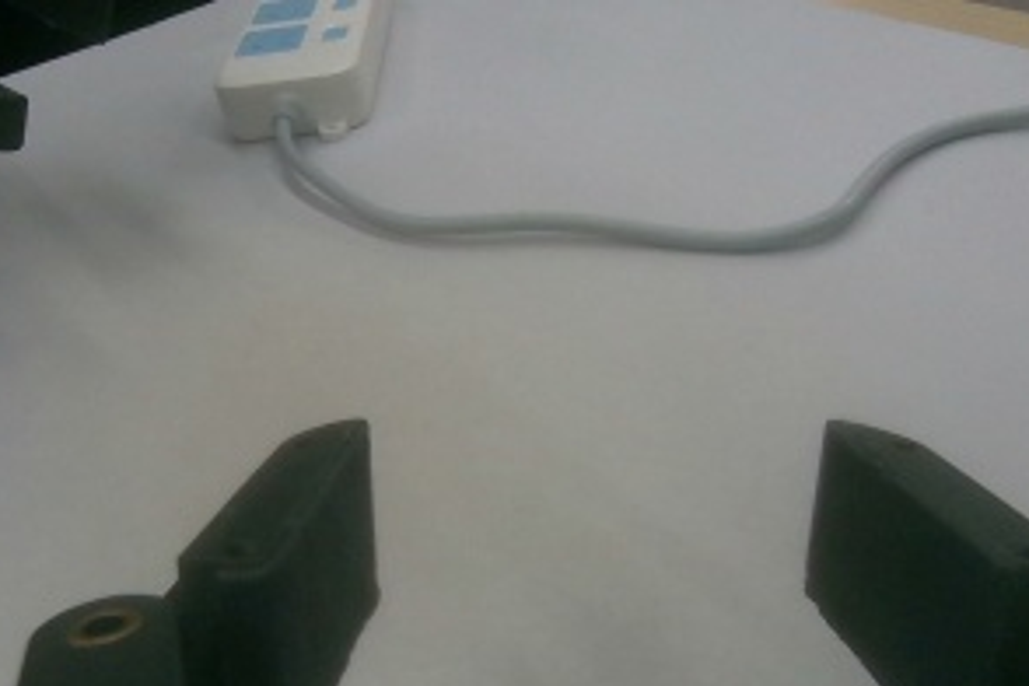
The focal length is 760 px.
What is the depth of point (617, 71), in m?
0.37
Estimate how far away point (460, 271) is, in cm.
28.3
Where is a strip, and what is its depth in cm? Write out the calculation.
Position in the image: (302, 54)
Edge pixels: (222, 70), (379, 70)
Apparent size = 379 - 222 = 157 px
Actual size ≈ 7.4 cm
Depth = focal length · actual size / apparent size = 760 · 7.4 / 157 = 35.8 cm
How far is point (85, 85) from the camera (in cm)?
42.5
